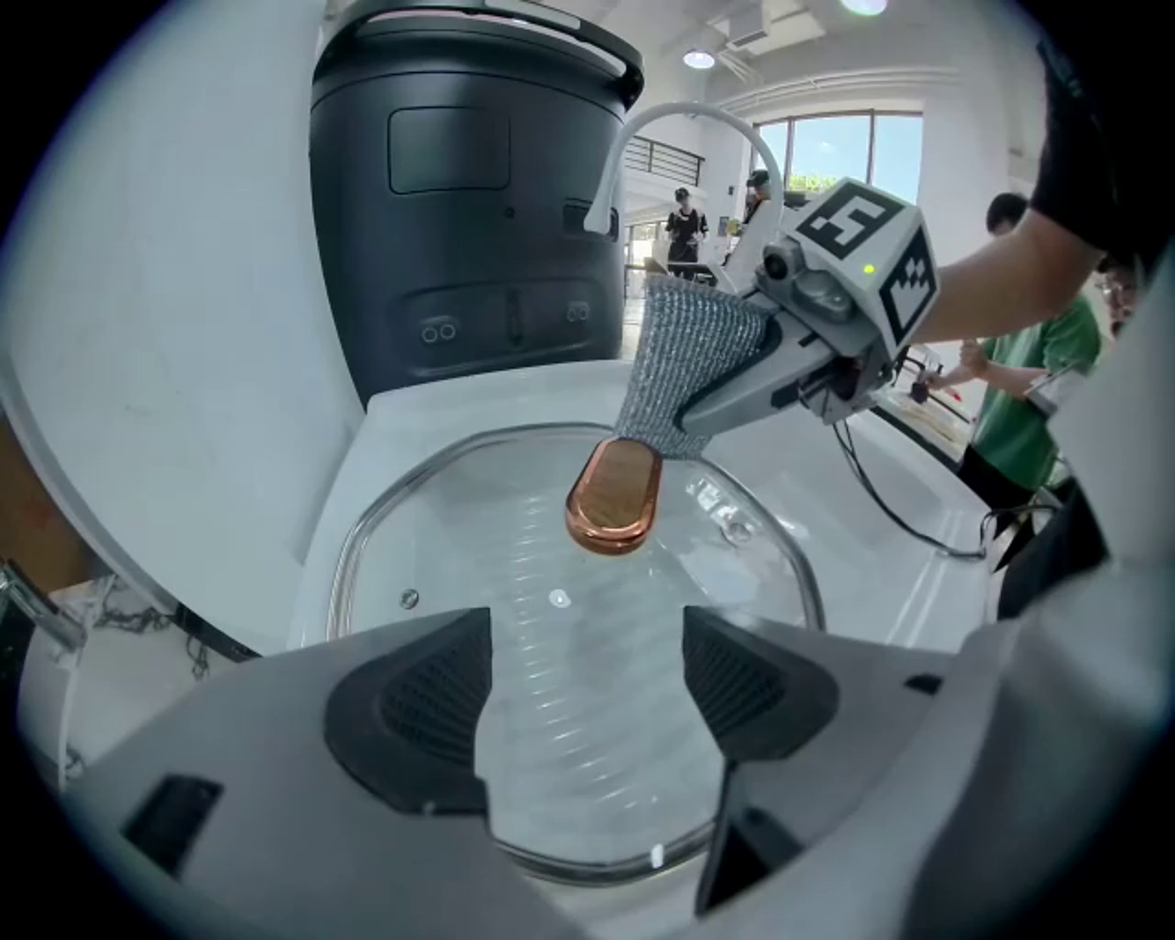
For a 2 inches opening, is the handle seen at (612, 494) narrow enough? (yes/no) Yes.
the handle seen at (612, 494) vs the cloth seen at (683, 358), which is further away cloth
